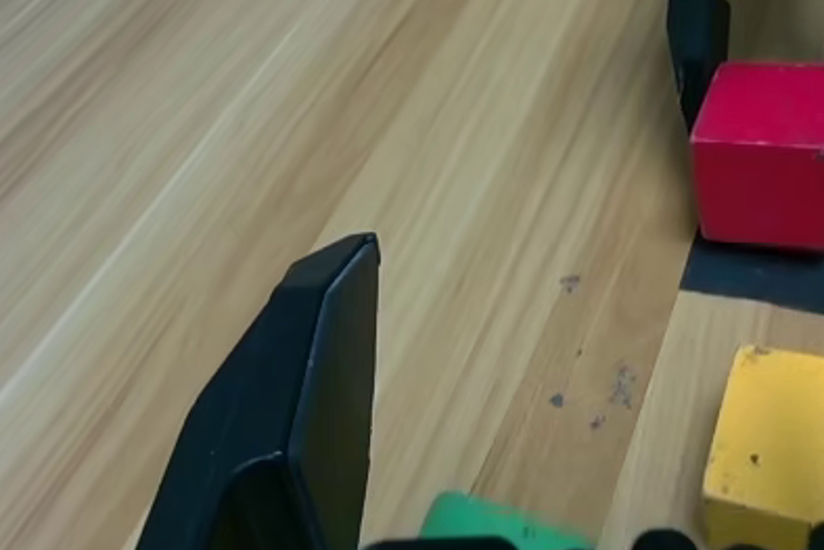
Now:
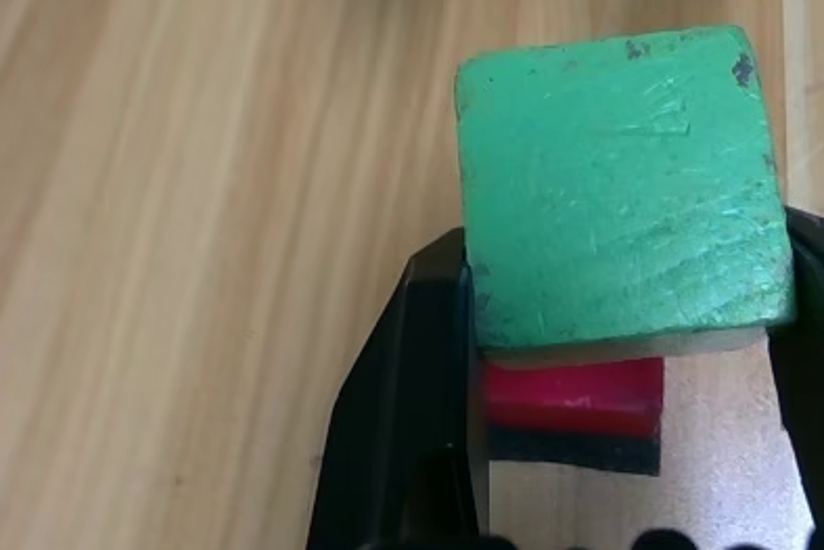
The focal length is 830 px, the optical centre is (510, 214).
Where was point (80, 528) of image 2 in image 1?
[387, 305]
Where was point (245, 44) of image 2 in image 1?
[553, 34]
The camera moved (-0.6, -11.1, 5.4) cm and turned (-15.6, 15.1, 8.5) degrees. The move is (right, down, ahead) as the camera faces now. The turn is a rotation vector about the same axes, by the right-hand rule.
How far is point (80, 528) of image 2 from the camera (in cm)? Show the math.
Match in image 1: (387, 305)
Lens distortion: small
Without the rotation = (387, 305) rotated by (15.6, -15.1, -8.5) degrees = (146, 111)
Shift in y = 111 - 528 = -417 px
Pixels from centre = 111 - 214 = -103 px
Depth = (focal length * move down - pixels from centre * move ahead) / shift = (830 * (-11.1) - (-103) * 5.4) / (-417) = (-9213 - (-556.2)) / (-417) = -8656.8 / (-417) = 20.8 cm
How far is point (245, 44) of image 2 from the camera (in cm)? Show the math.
Match in image 1: (553, 34)
Lens distortion: small
Without the rotation = (553, 34) rotated by (15.6, -15.1, -8.5) degrees = (274, -221)
Shift in y = -221 - 44 = -265 px
Pixels from centre = -221 - 214 = -435 px
Depth = (focal length * move down - pixels from centre * move ahead) / shift = (830 * (-11.1) - (-435) * 5.4) / (-265) = (-9213 - (-2349)) / (-265) = -6864 / (-265) = 25.9 cm
